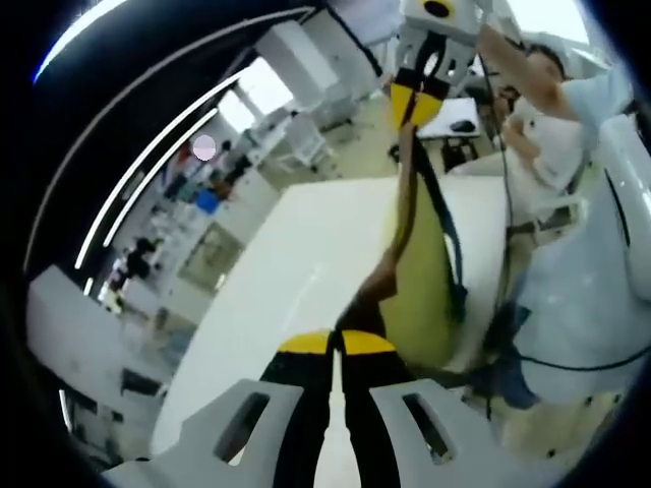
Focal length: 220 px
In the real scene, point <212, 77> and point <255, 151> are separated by 299.4 cm, point to point.
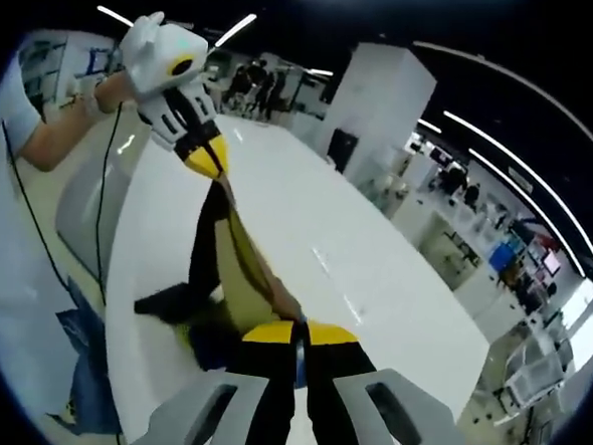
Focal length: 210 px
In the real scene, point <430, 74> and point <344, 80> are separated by 148.3 cm, point to point.
